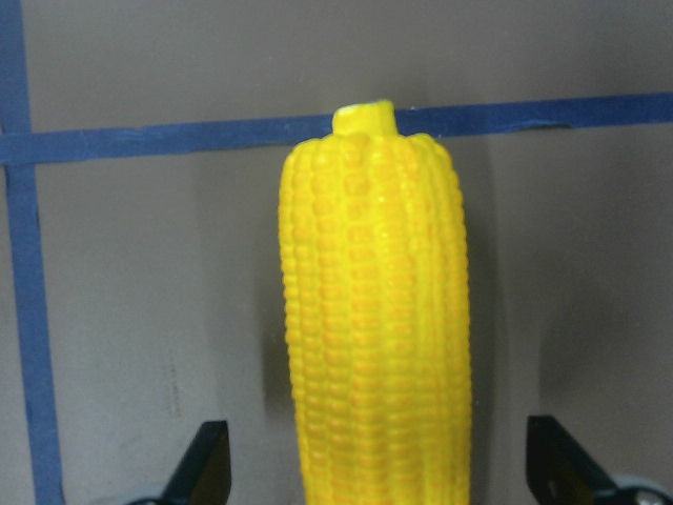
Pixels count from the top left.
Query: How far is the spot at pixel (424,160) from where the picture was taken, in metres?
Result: 0.121 metres.
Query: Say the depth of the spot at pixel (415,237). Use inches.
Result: 4.6 inches.
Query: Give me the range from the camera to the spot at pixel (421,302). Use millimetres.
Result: 118 millimetres.
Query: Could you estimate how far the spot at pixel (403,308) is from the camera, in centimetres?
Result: 11.7 centimetres.
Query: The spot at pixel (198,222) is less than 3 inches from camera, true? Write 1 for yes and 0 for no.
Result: 0
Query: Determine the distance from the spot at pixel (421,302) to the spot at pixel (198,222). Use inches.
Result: 3.2 inches.
